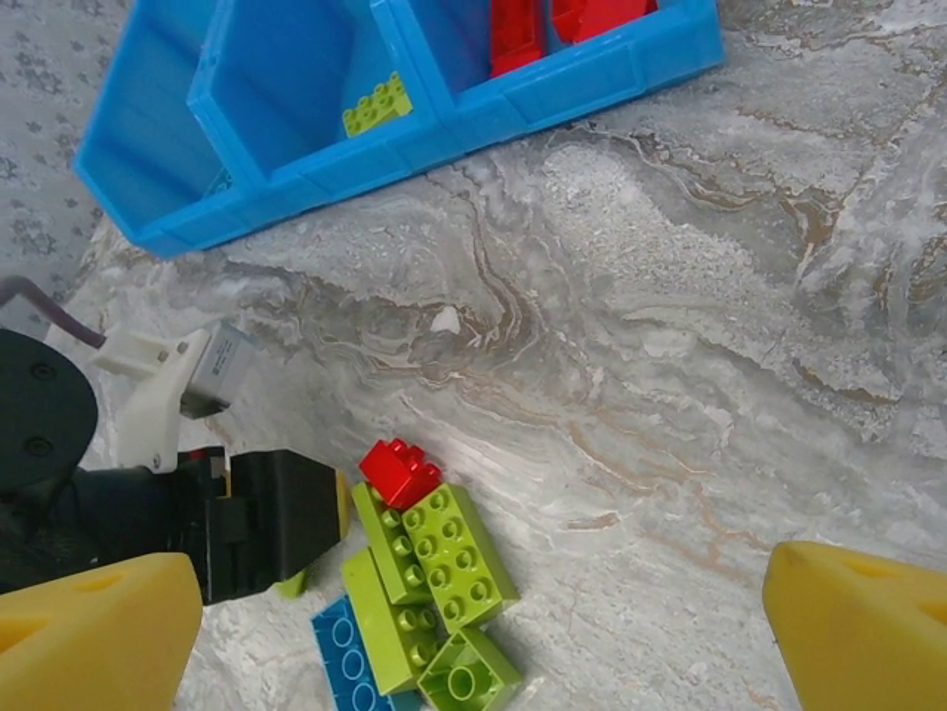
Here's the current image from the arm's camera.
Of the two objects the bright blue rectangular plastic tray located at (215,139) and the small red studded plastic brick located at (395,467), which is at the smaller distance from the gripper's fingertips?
the small red studded plastic brick
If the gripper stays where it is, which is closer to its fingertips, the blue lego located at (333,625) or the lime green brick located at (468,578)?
the lime green brick
